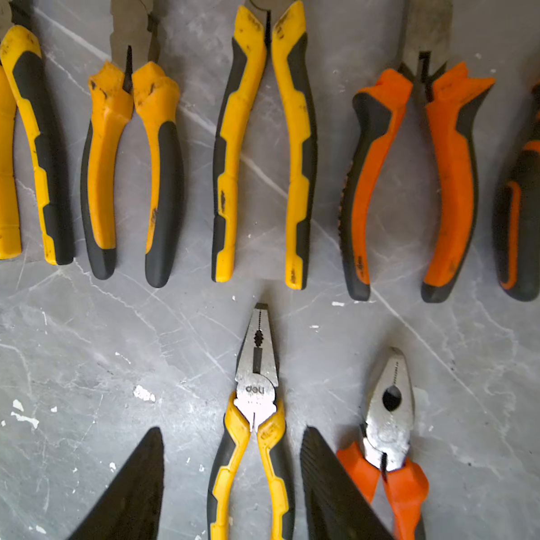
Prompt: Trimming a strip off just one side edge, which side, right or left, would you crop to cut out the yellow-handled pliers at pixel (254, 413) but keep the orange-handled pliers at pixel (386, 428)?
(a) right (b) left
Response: b

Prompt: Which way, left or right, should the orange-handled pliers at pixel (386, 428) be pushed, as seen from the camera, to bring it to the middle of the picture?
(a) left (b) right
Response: a

